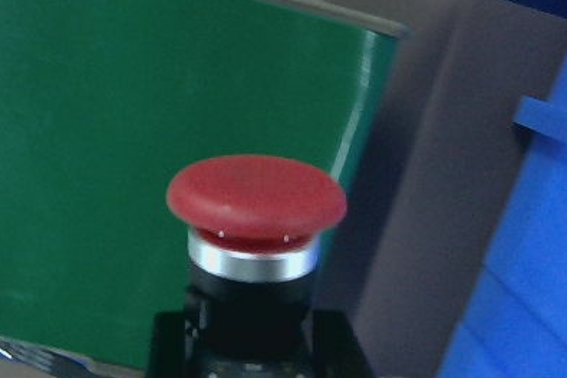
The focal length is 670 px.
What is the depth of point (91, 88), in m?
0.241
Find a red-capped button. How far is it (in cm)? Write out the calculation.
Location: (249, 203)
Edge pixels: (168, 204), (345, 204)
Size in the image = 345 - 168 = 177 px
Physical size ≈ 3.9 cm
Distance from the camera = focal length · physical size / size in the image = 670 · 3.9 / 177 = 14.8 cm
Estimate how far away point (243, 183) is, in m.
0.151
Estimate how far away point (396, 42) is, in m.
0.244
